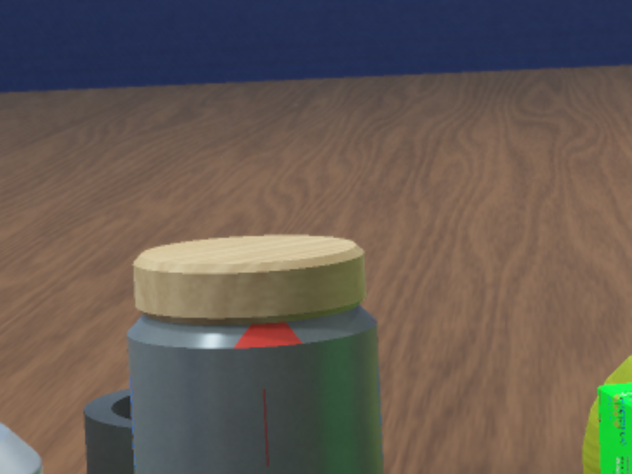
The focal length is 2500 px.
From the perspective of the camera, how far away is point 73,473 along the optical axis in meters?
0.928

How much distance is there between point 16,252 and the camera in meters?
1.603

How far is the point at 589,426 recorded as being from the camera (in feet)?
2.393

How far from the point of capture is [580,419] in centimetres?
99.0
